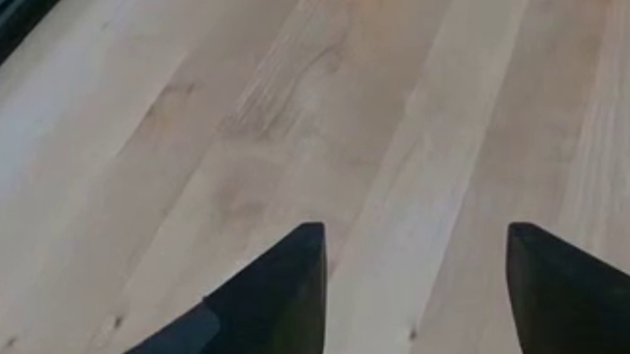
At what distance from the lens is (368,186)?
1.054 ft

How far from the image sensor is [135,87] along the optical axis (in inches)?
14.89

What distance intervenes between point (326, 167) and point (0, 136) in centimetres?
19.2

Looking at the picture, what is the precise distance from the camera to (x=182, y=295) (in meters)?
0.305

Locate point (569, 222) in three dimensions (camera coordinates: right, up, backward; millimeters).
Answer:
(124, -22, -295)

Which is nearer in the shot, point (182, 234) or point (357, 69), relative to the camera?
point (182, 234)

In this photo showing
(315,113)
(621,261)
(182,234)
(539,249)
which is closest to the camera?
(539,249)

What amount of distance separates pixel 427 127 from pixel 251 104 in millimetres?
102

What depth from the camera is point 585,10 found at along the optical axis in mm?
364

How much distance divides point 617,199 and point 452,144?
87mm

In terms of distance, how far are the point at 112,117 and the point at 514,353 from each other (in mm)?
253

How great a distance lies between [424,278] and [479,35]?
15.9cm

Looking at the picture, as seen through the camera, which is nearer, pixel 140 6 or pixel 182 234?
pixel 182 234

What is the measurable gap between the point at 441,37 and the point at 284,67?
9.6cm

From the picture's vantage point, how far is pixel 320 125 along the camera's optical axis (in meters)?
0.345

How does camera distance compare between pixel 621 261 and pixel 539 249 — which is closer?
pixel 539 249

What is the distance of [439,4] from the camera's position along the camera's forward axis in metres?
0.382

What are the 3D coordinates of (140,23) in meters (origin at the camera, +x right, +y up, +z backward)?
(-0.112, 0.099, -0.405)

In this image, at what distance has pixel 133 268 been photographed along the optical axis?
0.316m

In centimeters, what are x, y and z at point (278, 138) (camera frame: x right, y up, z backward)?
(-1.9, 2.1, -34.4)

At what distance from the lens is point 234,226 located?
32.0cm

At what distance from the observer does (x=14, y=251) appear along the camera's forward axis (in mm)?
330

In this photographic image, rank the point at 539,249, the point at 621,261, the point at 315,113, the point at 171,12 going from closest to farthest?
the point at 539,249 → the point at 621,261 → the point at 315,113 → the point at 171,12
